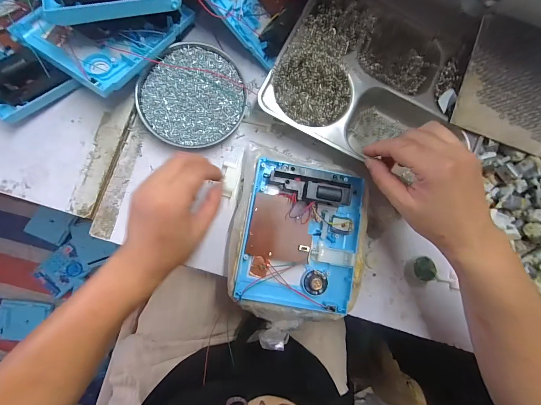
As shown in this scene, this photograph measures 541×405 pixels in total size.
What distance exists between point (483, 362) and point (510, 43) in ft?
1.24

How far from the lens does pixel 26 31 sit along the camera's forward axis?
0.940 ft

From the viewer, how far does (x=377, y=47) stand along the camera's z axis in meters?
0.38

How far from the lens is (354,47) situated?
13.62 inches

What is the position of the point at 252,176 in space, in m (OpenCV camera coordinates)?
(-0.023, -0.032, 0.322)

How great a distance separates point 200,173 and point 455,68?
371 millimetres

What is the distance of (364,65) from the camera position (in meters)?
0.35

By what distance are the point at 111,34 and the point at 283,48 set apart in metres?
0.21

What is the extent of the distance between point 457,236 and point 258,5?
34.8 cm

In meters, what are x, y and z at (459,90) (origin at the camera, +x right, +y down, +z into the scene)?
(0.246, -0.148, 0.358)

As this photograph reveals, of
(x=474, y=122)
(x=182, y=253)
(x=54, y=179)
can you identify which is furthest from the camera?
(x=474, y=122)

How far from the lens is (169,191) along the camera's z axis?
237 millimetres

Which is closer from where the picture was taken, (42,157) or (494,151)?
(42,157)

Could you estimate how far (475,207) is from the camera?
235 mm

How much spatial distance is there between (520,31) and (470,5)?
18.3 centimetres

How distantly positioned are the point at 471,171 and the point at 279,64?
236 mm

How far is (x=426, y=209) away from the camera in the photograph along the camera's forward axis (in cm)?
24.3

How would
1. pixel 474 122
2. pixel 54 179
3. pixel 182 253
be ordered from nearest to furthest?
pixel 182 253 < pixel 54 179 < pixel 474 122

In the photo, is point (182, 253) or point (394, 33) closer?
point (182, 253)

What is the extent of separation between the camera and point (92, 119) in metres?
0.33

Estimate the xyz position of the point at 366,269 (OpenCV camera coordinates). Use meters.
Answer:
(0.127, 0.089, 0.369)

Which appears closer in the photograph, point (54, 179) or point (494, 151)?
point (54, 179)

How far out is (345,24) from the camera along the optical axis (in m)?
0.34
